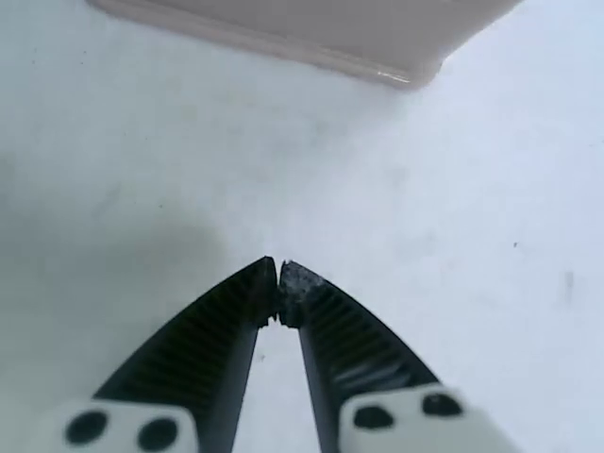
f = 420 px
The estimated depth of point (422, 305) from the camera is 17.8 centimeters.
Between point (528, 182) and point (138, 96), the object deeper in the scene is point (528, 182).
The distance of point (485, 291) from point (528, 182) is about 5.9 centimeters.
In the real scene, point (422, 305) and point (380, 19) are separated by 11.1 centimeters, point to point.
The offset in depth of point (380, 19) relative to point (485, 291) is -4.3 centimeters.
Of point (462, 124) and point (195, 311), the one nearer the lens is point (195, 311).
